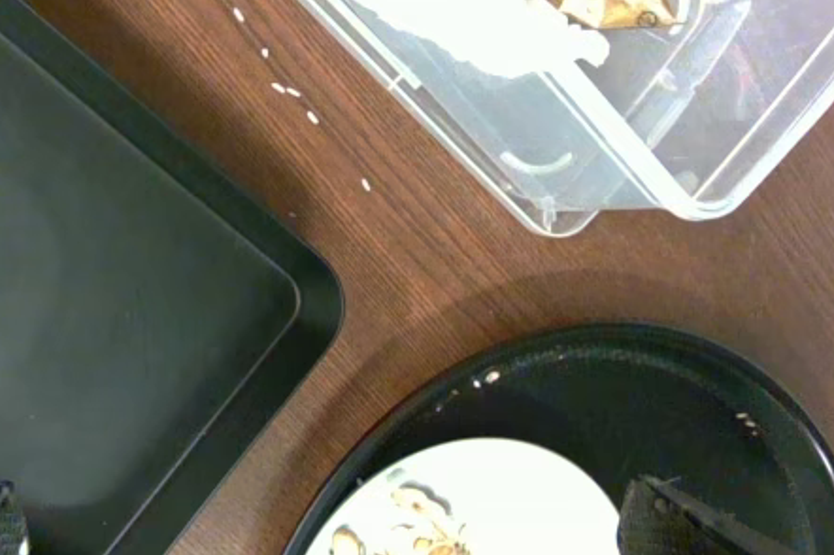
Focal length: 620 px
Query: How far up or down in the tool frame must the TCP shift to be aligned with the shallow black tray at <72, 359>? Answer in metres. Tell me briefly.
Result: Shift 0.065 meters down.
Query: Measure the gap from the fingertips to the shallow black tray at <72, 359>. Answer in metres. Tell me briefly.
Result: 0.195 meters.
